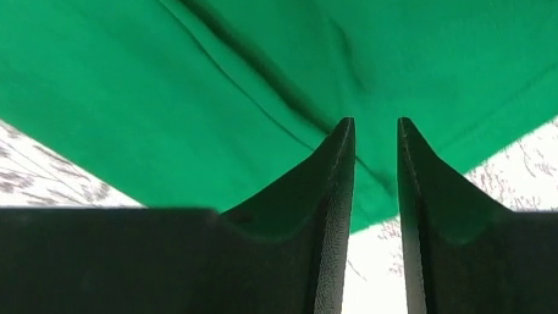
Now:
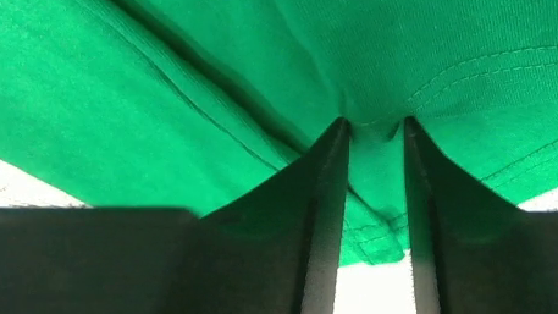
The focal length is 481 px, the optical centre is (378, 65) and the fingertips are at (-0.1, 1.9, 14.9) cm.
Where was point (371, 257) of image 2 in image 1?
[369, 214]
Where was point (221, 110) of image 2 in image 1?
[245, 77]
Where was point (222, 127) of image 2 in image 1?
[245, 92]
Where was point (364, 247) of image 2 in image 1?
[363, 207]
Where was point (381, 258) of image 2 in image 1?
[377, 214]
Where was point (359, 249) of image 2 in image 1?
[359, 210]
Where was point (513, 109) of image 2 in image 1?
[484, 65]
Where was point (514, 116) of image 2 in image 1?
[485, 72]
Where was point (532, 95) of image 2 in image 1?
[498, 51]
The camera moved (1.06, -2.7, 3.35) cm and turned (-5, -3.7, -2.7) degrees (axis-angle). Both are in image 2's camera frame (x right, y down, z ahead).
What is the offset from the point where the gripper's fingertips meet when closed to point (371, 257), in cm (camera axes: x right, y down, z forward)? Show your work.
Same point in image 1: (369, 214)
Lens distortion: small
Without the rotation = (369, 214) rotated by (5, 3.7, 2.7) degrees = (394, 169)
Shift in y = 169 − 257 = -88 px
Pixels from centre = 169 − 65 = 104 px
Depth = (focal length × move down − pixels from centre × move ahead) / shift = (481 × (-2.7) − 104 × 3.35) / (-88) = (-1298.7 − 348.4) / (-88) = -1647.1 / (-88) = 18.7 cm
Right of the camera = (x − centre x) × depth / focal length = (371 − 378) × 18.7 / 481 = -0.3 cm
Down from the camera = (y − centre y) × depth / focal length = (257 − 65) × 18.7 / 481 = 7.5 cm
Offset = (right, down, depth) − fingertips = (-0.3, 7.5, 18.7) − (-0.1, 1.9, 14.9) = (-0.2, 5.6, 3.8) cm
Between the fingers? no
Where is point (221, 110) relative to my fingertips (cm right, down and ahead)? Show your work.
Same point in image 1: (245, 77)
Lens distortion: small
Without the rotation = (245, 77) rotated by (5, 3.7, 2.7) degrees = (278, 30)
Shift in y = 30 − 110 = -80 px
Pixels from centre = 30 − 65 = -35 px
Depth = (focal length × move down − pixels from centre × move ahead) / shift = (481 × (-2.7) − (-35) × 3.35) / (-80) = (-1298.7 − (-117.25)) / (-80) = -1181.45 / (-80) = 14.8 cm
Right of the camera = (x − centre x) × depth / focal length = (221 − 378) × 14.8 / 481 = -4.8 cm
Down from the camera = (y − centre y) × depth / focal length = (110 − 65) × 14.8 / 481 = 1.4 cm
Offset = (right, down, depth) − fingertips = (-4.8, 1.4, 14.8) − (-0.1, 1.9, 14.9) = (-4.7, -0.5, -0.1) cm
Between the fingers? maybe
